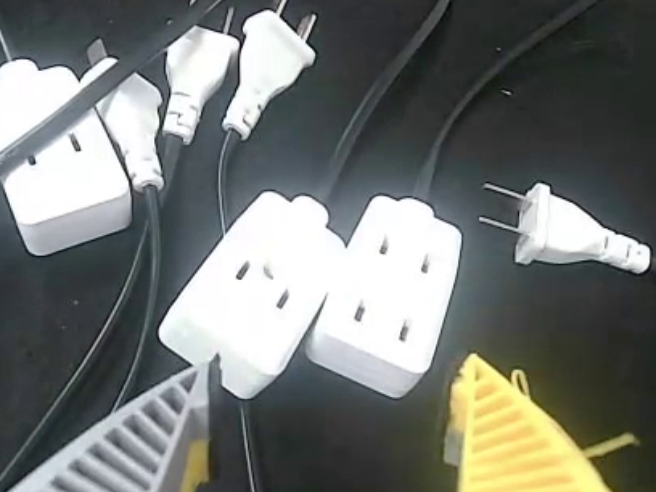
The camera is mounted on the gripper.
> Measure the loose two-prong plug at <565, 230> to pixel <483, 171>, straight line. [millimeters]
35 mm.
> Given pixel <327, 12> and the loose two-prong plug at <565, 230>, return the one farther from the camera.
Pixel <327, 12>.
> Camera-to-pixel <592, 433> range? [millimeters]
205 mm.
> Ranking pixel <94, 451> and pixel <542, 369> by distance from the camera, which comes out farther?
Pixel <542, 369>.
> Where along the depth axis is pixel <483, 171>, counting from the camera? [millimeters]
244 mm.
